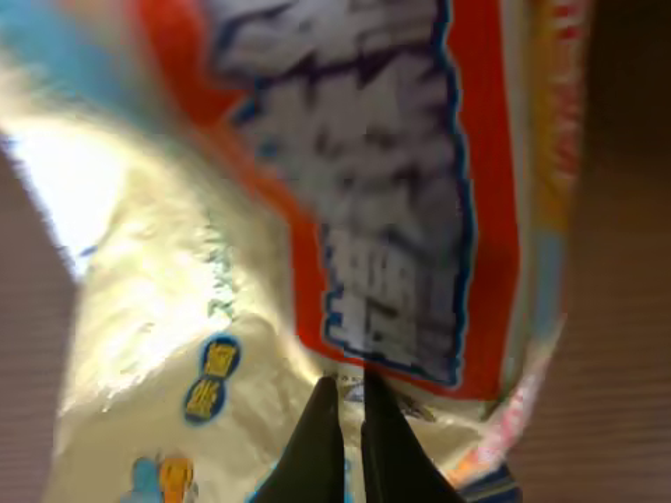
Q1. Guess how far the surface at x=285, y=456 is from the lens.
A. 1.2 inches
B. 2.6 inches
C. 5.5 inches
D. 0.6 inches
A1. B

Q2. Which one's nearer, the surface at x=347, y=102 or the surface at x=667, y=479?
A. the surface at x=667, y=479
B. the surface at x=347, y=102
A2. B

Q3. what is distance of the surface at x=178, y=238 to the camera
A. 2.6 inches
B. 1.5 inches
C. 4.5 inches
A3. C

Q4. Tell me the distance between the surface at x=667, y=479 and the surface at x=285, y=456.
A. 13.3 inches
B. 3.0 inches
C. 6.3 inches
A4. C

